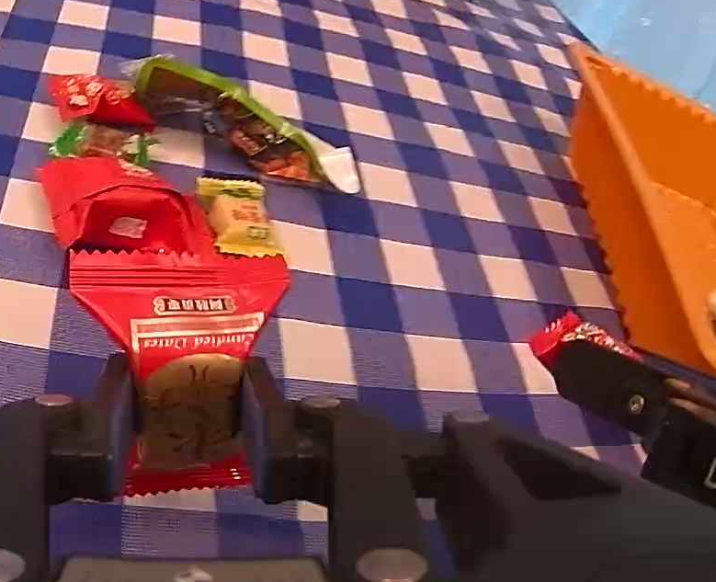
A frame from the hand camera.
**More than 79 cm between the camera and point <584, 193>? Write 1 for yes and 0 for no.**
0

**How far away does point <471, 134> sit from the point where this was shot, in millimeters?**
approximately 421 mm

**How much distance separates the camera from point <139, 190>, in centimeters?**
approximately 24.0 cm

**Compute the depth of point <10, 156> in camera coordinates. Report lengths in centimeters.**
approximately 25.7 cm

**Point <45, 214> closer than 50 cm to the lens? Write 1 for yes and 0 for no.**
1

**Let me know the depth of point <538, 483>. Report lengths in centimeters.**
approximately 9.1 cm

